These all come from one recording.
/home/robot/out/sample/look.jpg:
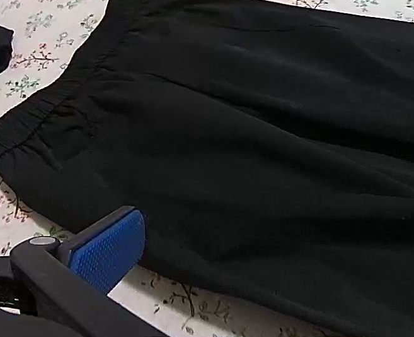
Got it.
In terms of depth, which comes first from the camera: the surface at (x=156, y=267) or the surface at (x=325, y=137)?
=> The surface at (x=156, y=267).
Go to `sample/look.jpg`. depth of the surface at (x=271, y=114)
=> 36.5 cm.
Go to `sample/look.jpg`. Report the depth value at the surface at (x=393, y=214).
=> 28.6 cm.
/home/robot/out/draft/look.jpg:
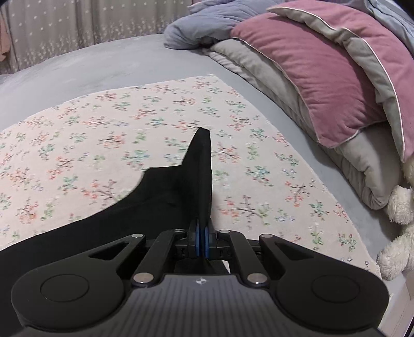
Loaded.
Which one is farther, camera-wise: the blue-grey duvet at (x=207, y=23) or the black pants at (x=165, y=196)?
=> The blue-grey duvet.
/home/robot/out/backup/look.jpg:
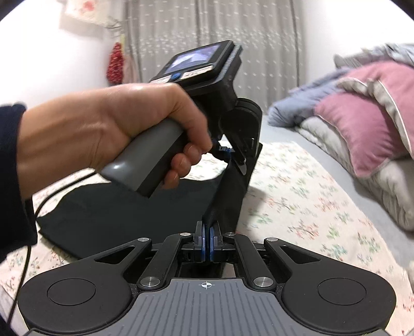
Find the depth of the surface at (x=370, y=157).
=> 30.1 cm.
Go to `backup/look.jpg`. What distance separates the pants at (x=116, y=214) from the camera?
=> 29.7 cm.
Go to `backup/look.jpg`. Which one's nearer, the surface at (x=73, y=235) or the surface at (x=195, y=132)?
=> The surface at (x=195, y=132).
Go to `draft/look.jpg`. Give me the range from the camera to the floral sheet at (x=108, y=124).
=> 35.2 cm.
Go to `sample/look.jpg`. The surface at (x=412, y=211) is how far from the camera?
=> 28.3 cm.
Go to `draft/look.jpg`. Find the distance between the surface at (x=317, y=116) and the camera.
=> 31.5 cm.
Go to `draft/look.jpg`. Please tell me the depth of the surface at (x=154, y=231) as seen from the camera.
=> 21.1 cm.
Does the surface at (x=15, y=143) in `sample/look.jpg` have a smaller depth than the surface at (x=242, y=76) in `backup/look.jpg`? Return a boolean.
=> True
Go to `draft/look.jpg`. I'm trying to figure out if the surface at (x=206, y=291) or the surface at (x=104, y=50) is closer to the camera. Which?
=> The surface at (x=206, y=291).
